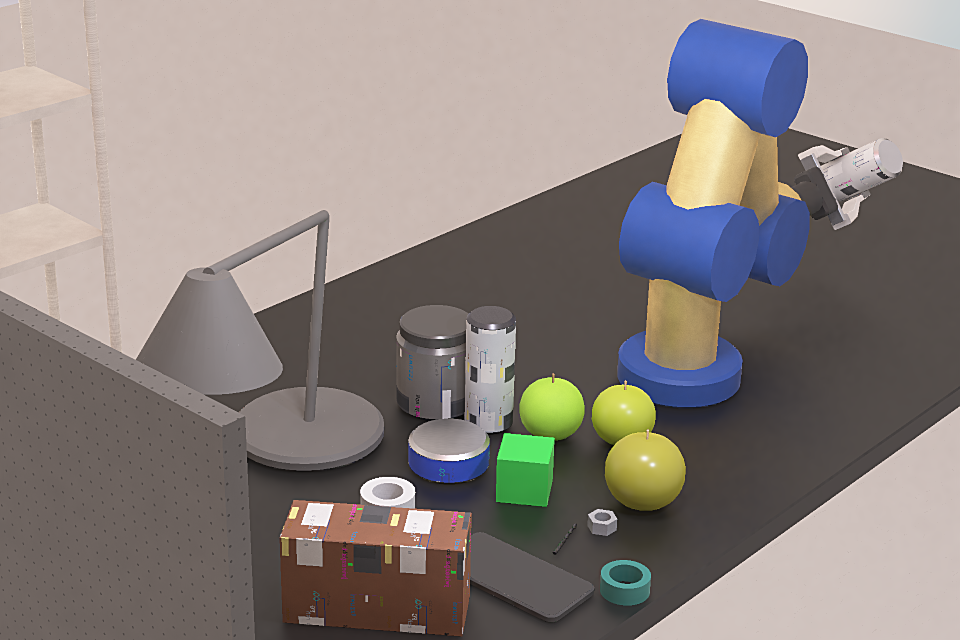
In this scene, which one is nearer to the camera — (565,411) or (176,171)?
(565,411)

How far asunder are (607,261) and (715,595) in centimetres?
114.8

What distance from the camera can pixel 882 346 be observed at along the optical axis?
2.175 metres

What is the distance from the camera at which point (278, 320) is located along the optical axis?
2.206m

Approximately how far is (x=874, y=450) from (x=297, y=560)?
2.256 feet

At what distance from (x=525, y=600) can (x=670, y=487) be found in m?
0.214

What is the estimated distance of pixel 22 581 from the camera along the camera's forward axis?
1.414 m

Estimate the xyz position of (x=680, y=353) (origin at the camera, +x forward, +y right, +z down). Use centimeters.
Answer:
(202.6, 22.5, 3.8)

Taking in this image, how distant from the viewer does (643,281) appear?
2.328 meters

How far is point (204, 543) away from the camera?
1.217m

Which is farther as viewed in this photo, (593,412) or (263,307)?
(263,307)

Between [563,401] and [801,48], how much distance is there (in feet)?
1.529

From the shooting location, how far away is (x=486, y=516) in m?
1.819

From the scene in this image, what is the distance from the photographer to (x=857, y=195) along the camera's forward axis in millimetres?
2326

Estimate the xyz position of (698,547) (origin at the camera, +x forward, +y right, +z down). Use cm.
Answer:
(177.6, 21.5, 22.4)

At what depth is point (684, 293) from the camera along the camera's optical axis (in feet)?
6.538

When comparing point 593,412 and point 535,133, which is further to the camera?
point 535,133
